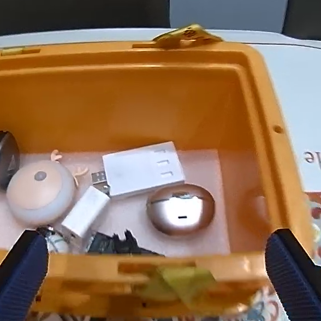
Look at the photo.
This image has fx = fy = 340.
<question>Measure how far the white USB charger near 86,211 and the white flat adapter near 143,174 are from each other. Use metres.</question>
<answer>0.07 m</answer>
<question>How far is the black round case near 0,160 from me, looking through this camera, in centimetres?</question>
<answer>31 cm</answer>
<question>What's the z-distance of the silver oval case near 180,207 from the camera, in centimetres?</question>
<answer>30 cm</answer>
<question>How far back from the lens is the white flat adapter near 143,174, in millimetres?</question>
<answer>330 mm</answer>
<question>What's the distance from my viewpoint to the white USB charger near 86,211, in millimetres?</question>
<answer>287 mm</answer>
